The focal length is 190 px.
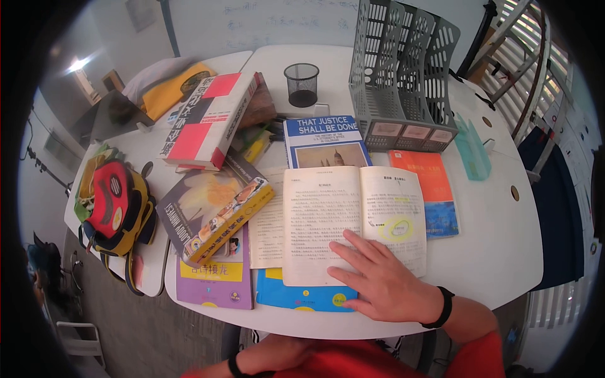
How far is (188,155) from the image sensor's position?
0.31 metres

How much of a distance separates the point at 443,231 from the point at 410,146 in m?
0.21

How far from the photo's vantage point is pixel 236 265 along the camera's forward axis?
1.058 feet

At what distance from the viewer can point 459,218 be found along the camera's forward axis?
0.34m

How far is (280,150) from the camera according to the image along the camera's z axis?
0.45 m

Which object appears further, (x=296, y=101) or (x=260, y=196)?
(x=296, y=101)

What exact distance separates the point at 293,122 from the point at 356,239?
0.29 meters

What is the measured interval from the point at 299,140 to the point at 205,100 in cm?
25.7

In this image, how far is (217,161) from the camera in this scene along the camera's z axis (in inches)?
12.67

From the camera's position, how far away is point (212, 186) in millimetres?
329

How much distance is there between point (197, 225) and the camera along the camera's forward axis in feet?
0.97

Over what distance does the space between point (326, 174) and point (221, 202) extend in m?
0.19

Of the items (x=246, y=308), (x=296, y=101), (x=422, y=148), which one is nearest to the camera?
(x=246, y=308)

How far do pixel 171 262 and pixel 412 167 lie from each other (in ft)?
1.91

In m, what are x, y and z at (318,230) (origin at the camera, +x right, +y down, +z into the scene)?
(0.011, 0.060, 0.318)

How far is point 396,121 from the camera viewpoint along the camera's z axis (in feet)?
1.12

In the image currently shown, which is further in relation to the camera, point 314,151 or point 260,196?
point 314,151

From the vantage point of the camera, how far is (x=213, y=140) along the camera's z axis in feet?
1.04

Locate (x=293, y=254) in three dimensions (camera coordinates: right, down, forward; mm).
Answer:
(-32, 101, 315)

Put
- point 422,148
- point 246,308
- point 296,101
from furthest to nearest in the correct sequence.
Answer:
point 296,101 → point 422,148 → point 246,308

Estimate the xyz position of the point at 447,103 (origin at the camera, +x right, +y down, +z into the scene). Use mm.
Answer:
(351, -236, 370)

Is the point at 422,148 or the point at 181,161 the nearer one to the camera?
the point at 181,161

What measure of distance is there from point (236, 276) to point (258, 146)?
0.29 m
